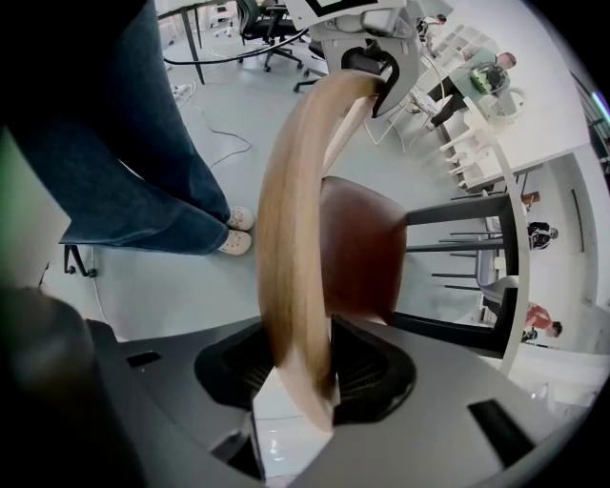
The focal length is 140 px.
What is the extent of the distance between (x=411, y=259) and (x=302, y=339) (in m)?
1.18

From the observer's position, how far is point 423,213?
0.38m

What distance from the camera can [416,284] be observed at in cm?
94.0

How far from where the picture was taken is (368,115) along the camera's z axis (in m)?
1.01

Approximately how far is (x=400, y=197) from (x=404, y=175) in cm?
25.1

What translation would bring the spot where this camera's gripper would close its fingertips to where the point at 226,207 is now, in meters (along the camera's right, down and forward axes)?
(-0.351, -0.221, 0.485)

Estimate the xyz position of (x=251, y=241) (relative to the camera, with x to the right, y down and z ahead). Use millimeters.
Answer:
(-288, -15, 733)

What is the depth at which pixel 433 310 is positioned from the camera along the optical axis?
0.99 m

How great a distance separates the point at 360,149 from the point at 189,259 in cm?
135.1

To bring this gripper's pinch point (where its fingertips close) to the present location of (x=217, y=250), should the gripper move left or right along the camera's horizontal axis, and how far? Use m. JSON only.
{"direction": "left", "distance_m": 0.453}

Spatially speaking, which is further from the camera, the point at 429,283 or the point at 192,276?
the point at 429,283

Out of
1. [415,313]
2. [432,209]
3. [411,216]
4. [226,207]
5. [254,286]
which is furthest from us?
[415,313]

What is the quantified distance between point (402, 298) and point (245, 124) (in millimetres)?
1645

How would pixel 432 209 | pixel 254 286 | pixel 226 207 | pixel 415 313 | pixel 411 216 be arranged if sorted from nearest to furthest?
pixel 432 209
pixel 411 216
pixel 226 207
pixel 254 286
pixel 415 313

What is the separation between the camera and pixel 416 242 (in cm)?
99.5

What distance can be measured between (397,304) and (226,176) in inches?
54.86

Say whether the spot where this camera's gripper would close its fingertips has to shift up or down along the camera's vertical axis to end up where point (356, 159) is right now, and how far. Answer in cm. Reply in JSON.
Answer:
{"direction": "up", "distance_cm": 66.4}

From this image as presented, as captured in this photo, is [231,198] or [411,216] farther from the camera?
[231,198]

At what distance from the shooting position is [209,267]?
67.2 centimetres

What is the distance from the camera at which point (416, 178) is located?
1.07 m

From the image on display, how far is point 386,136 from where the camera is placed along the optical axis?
1.03m

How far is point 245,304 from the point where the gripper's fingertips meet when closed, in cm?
72.3

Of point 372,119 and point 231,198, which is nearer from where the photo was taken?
point 231,198

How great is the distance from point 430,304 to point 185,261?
6.032 ft

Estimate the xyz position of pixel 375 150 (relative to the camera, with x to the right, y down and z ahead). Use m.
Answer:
(0.561, -0.762, 0.972)

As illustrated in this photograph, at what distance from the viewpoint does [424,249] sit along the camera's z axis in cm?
70.8

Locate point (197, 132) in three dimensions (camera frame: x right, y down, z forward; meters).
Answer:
(-0.707, -0.732, 0.667)
